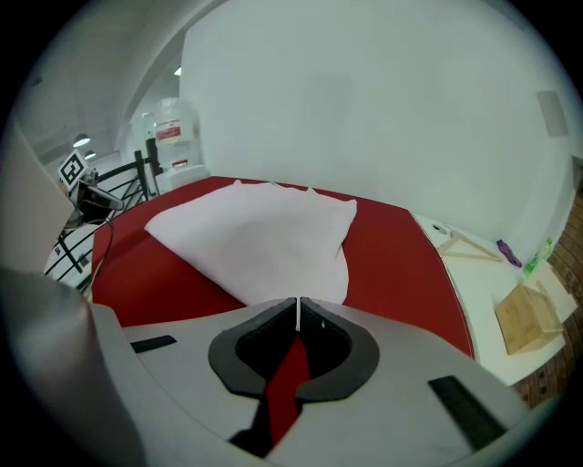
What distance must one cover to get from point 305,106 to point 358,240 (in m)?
0.579

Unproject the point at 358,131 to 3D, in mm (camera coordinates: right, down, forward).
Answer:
(238, -388, 443)

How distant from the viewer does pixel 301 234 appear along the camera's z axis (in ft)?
0.938

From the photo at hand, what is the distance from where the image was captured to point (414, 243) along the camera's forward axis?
0.288 metres

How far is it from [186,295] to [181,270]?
0.188 ft

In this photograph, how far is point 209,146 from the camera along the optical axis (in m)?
0.735

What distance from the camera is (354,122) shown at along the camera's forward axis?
0.430 m

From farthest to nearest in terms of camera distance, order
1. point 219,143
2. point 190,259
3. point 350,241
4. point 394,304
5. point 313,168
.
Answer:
point 219,143, point 313,168, point 350,241, point 190,259, point 394,304

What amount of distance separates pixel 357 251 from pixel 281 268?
0.155 m

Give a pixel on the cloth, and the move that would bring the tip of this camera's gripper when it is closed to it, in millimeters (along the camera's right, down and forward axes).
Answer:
(255, 242), offset (-72, -33, 147)

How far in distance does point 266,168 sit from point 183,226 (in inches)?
20.04

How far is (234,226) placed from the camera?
29.3 centimetres

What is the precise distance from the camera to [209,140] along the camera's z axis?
71.3 centimetres

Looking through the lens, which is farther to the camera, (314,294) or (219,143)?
(219,143)

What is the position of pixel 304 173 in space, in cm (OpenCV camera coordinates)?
(3.4, -26.9, 61.4)

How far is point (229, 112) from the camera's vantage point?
0.580 metres

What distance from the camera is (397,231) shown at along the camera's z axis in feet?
1.099

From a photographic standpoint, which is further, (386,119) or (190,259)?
(386,119)
